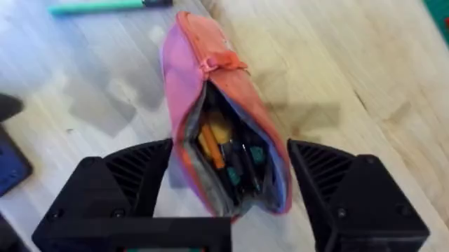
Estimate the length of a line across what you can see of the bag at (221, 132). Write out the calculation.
True size ≈ 20.1 cm
Edges: (172, 28), (254, 203)
Apparent size = √((254 − 172)² + (203 − 28)²) = 193 px
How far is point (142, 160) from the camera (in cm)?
15.0
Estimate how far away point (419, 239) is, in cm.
10.1
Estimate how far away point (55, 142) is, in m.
0.318
